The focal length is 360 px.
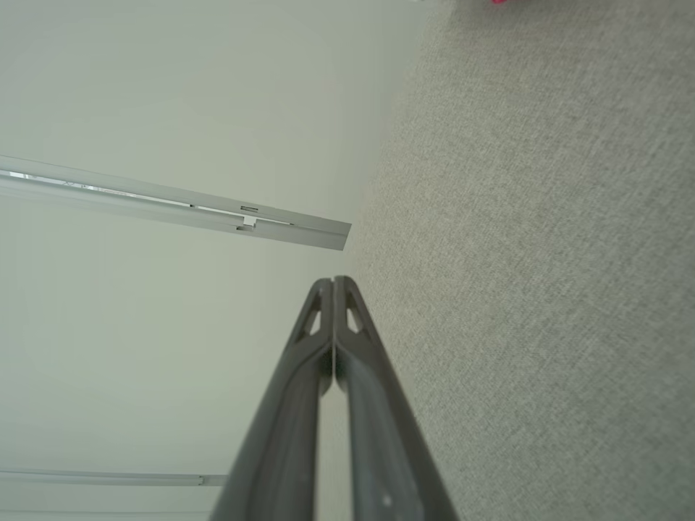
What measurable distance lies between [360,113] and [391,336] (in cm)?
51.5

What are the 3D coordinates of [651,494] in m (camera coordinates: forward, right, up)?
(0.116, 0.098, -0.076)

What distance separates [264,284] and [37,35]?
61.3 centimetres

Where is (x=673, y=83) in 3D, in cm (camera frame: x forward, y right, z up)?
(12.7, 11.4, 6.2)

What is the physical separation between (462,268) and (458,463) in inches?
4.17

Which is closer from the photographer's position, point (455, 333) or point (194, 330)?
point (455, 333)

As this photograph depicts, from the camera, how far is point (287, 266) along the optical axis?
2.700 ft

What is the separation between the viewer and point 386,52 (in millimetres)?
625

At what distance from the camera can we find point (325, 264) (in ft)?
2.756

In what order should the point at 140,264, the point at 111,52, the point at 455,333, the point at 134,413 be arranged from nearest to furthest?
the point at 455,333, the point at 111,52, the point at 140,264, the point at 134,413

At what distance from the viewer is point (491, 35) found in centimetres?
22.9

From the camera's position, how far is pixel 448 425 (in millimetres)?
204

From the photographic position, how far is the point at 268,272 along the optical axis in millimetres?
823

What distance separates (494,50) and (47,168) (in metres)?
0.759

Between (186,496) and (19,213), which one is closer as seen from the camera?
(19,213)

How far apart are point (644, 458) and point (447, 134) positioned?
210 mm

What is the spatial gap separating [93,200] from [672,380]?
82.1 centimetres

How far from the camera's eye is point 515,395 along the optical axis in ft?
0.551

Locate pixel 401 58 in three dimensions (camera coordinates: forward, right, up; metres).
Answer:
(0.633, 0.095, 0.357)

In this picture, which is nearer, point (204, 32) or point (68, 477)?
point (204, 32)

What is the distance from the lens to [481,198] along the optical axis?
0.210 meters

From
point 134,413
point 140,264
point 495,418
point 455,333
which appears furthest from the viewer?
point 134,413

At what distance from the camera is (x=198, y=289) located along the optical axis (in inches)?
31.93
